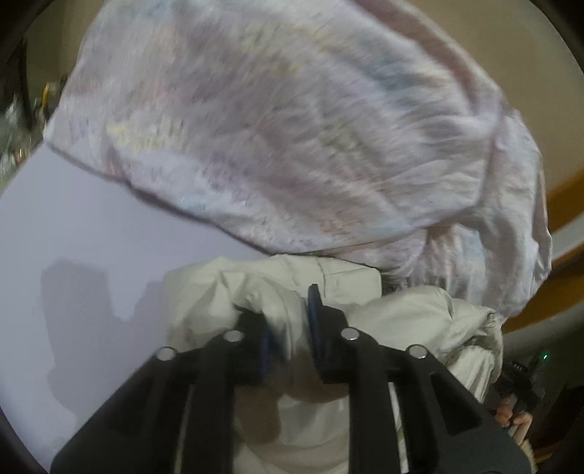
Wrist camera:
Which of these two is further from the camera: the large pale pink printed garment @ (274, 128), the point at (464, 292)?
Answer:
the point at (464, 292)
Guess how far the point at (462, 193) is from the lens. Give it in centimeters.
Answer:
approximately 21.5 cm
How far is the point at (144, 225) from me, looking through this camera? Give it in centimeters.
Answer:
approximately 19.0 cm
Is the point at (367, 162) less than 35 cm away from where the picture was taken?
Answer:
yes
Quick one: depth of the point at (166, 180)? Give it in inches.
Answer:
approximately 7.2 in
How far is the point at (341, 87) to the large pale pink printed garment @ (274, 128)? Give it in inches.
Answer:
approximately 2.6 in
